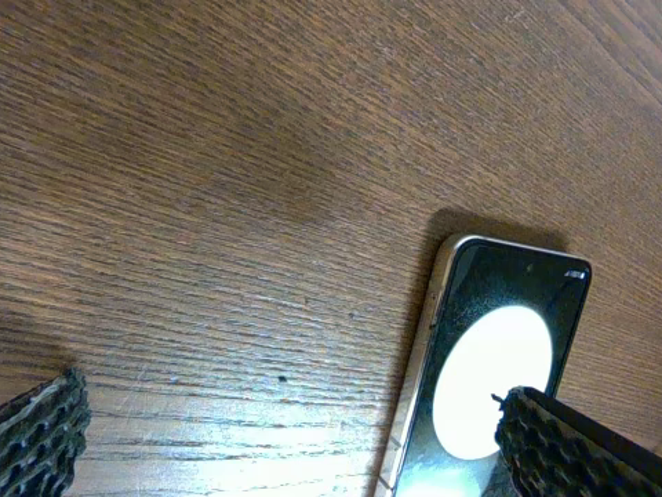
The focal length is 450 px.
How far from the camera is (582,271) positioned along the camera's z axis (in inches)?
6.61

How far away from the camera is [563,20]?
155mm

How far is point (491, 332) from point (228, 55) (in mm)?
117

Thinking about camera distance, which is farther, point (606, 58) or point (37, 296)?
point (606, 58)

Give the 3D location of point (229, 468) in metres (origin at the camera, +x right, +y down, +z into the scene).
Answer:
(-0.028, 0.061, 0.121)

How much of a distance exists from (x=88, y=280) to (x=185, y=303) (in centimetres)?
2.2

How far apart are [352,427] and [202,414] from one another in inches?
1.96

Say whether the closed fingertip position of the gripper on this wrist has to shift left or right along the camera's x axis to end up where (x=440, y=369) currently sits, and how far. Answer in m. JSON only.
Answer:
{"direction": "right", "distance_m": 0.041}

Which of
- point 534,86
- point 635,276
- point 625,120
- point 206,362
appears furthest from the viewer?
point 635,276

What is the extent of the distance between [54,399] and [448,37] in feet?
0.443

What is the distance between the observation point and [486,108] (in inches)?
5.69

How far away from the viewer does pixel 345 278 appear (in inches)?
5.08

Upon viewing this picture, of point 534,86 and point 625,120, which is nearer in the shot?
point 534,86

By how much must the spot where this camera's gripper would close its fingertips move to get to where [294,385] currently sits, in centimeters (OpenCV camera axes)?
(-0.4, 0.5, 3.2)

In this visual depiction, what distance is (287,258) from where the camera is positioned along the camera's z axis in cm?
11.9

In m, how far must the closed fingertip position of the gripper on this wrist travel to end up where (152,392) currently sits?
0.039

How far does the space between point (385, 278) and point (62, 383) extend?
88mm

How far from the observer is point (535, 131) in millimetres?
158

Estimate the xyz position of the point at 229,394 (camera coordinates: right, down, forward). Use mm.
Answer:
(-27, 39, 117)

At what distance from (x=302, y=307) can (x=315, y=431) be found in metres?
0.040

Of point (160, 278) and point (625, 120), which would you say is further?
point (625, 120)

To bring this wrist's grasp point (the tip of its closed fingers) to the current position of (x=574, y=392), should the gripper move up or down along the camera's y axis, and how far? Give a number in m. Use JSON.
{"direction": "down", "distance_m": 0.030}

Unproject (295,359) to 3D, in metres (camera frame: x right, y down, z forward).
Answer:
(-0.010, 0.031, 0.126)

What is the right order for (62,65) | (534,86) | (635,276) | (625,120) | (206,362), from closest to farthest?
(62,65) < (206,362) < (534,86) < (625,120) < (635,276)

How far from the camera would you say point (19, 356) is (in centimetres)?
9.1

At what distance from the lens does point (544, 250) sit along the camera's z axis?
0.156 metres

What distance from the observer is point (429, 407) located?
0.147 meters
